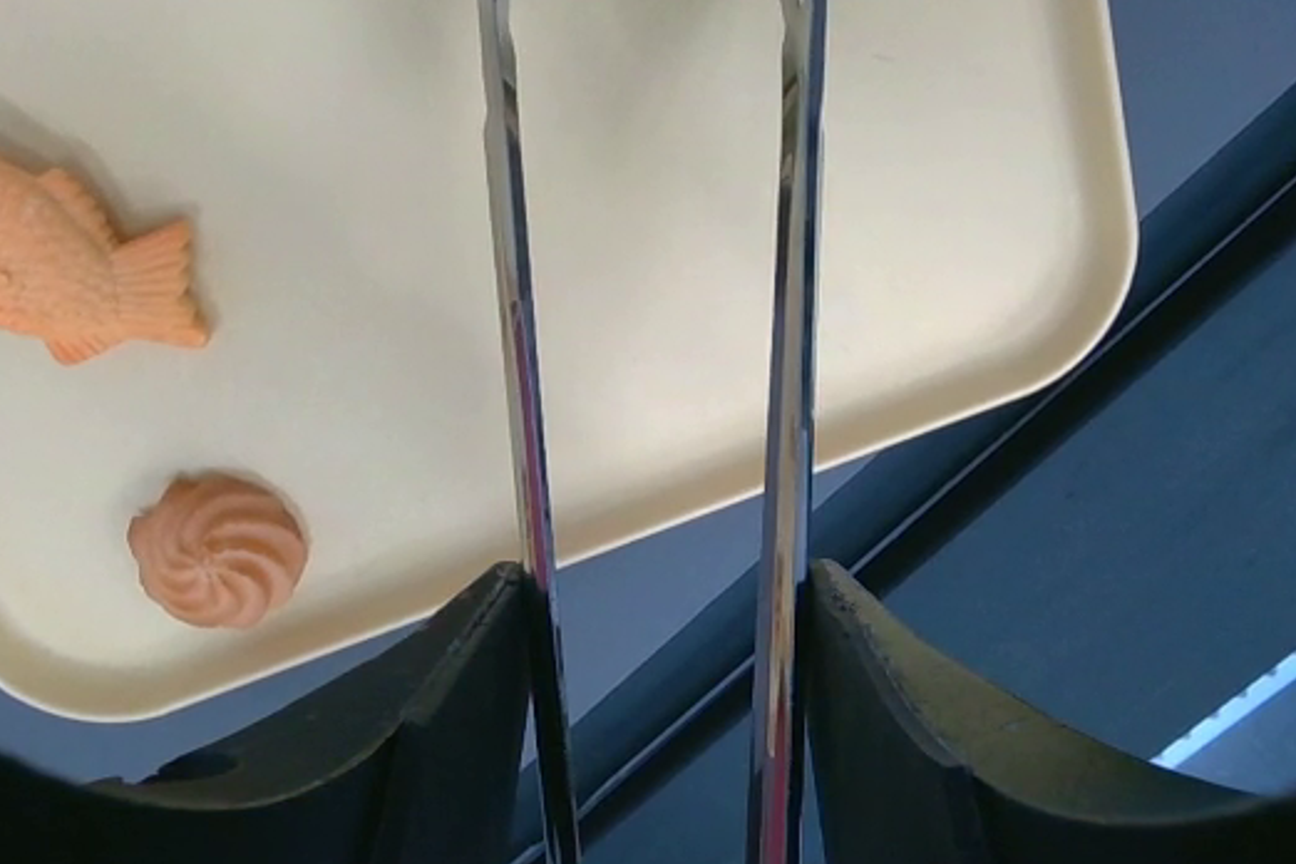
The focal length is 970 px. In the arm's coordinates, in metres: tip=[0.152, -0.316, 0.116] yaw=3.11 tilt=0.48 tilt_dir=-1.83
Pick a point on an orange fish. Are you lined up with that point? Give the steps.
Orange fish: at (38, 249)
Spot straight below the gripper: (620, 375)
Error right in the image ≈ -0.122 m
Error up in the image ≈ 0.039 m
Image right, in the arm's axes = (cos(yaw), sin(yaw)) = (cos(3.11), sin(3.11)) = (-1.000, 0.032)
Image up, in the arm's axes = (-sin(yaw), cos(yaw)) = (-0.032, -1.000)
Move = error right * image right + error up * image up = -0.122 * (-1.000, 0.032) + 0.039 * (-0.032, -1.000) = (0.121, -0.043) m
New position = tip + move = (0.152, -0.316) + (0.121, -0.043) = (0.273, -0.359) m
Distance to move = sqrt(0.121^2 + (-0.043)^2) = 0.128 m
Lined up (within 0.02 m)? 0.128 >= 0.02, so no
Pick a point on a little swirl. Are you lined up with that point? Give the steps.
Little swirl: at (217, 547)
Spot straight below the gripper: (620, 375)
Error right in the image ≈ -0.102 m
Error up in the image ≈ -0.036 m
Image right, in the arm's axes = (cos(yaw), sin(yaw)) = (cos(3.11), sin(3.11)) = (-1.000, 0.032)
Image up, in the arm's axes = (-sin(yaw), cos(yaw)) = (-0.032, -1.000)
Move = error right * image right + error up * image up = -0.102 * (-1.000, 0.032) + (-0.036) * (-0.032, -1.000) = (0.103, 0.033) m
New position = tip + move = (0.152, -0.316) + (0.103, 0.033) = (0.255, -0.283) m
Distance to move = sqrt(0.103^2 + 0.033^2) = 0.108 m
Lined up (within 0.02 m)? 0.108 >= 0.02, so no
